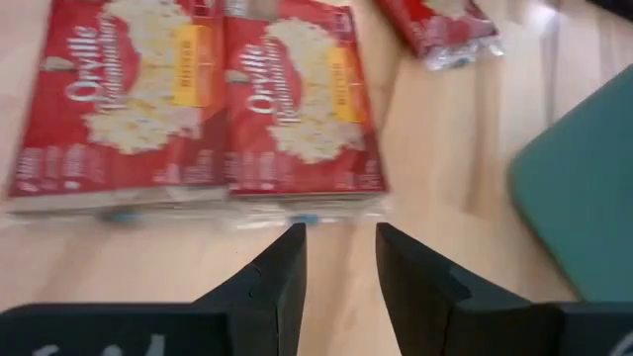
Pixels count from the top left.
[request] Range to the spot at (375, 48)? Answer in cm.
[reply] 26.3 cm from the camera.
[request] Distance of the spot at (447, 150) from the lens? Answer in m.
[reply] Around 0.238 m.
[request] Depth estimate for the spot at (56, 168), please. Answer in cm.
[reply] Roughly 15.3 cm from the viewpoint.
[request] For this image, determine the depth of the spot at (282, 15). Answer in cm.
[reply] Looks like 22.1 cm.
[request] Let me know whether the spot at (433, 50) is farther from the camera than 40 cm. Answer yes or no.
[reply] no
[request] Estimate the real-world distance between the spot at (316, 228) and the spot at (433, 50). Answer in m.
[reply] Close to 0.183 m.
